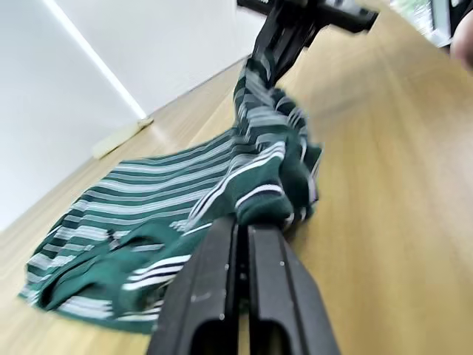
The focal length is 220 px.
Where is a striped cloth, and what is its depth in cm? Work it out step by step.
Location: (102, 269)
Edges: (62, 313), (305, 116)
Apparent size = √((305 − 62)² + (313 − 116)²) = 313 px
Actual size ≈ 25.3 cm
Depth = focal length × actual size / apparent size = 220 × 25.3 / 313 = 17.8 cm
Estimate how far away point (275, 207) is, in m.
0.081
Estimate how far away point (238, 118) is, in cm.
16.9
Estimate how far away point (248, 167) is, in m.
0.101
